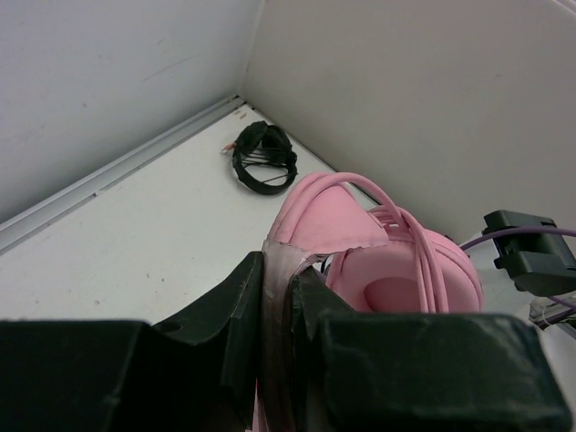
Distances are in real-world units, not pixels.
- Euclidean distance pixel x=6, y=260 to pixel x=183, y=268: 27 cm.
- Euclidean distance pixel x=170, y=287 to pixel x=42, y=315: 19 cm.
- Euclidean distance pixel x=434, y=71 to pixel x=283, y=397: 83 cm.
